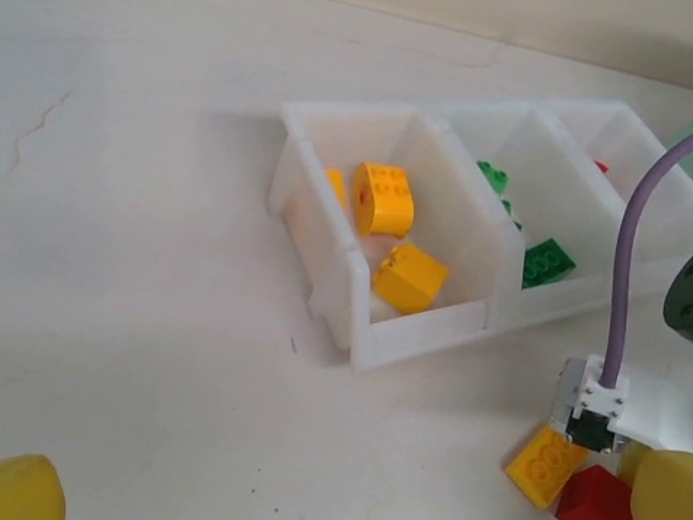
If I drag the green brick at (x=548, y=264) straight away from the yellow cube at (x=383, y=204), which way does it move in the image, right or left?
right

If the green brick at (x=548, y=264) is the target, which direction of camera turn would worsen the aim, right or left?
left

